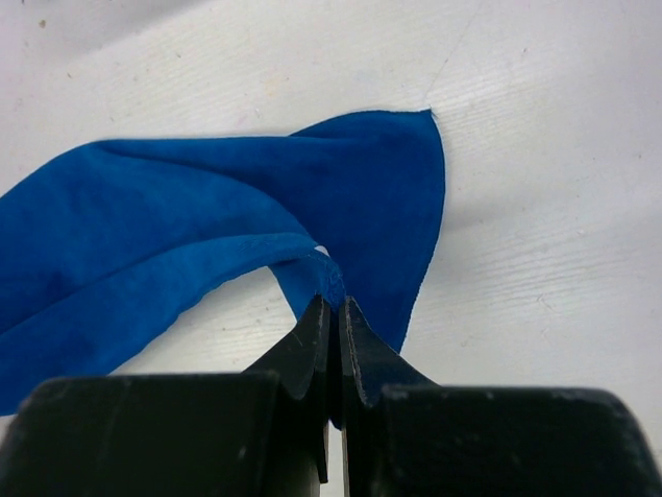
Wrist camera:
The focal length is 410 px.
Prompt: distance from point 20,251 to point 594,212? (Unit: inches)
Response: About 18.1in.

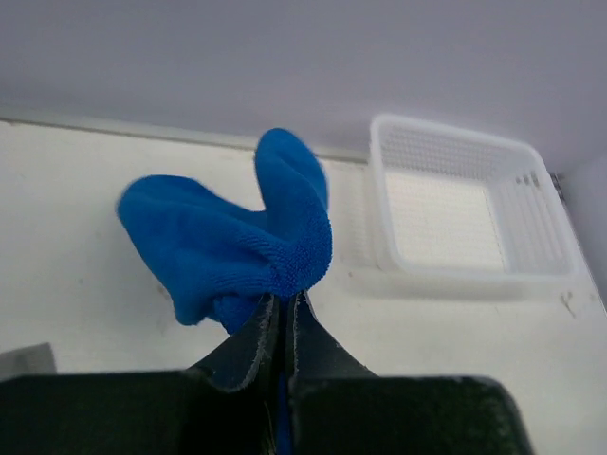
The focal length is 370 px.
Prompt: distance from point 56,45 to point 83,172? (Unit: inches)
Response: About 6.1in.

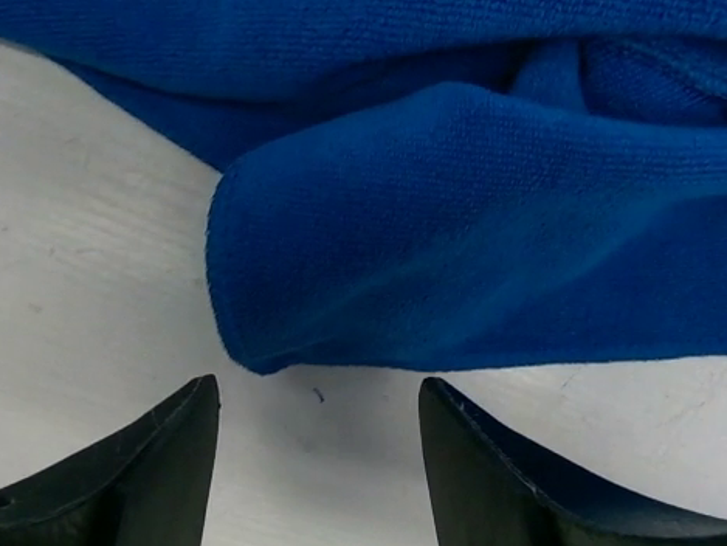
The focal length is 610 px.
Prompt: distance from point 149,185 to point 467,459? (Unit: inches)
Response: About 4.3in.

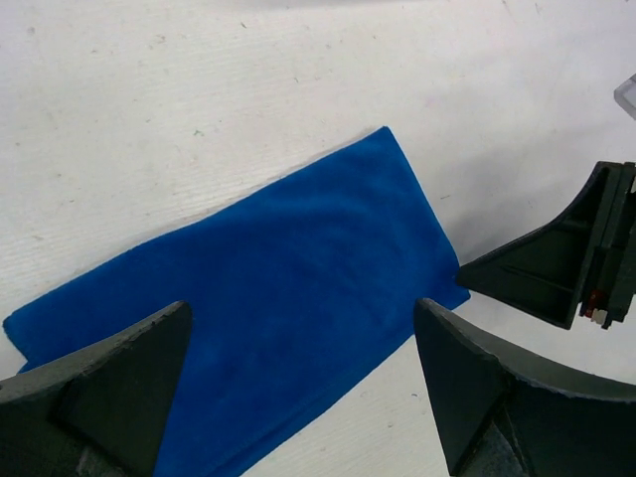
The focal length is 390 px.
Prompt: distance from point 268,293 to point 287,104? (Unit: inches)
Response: About 5.6in.

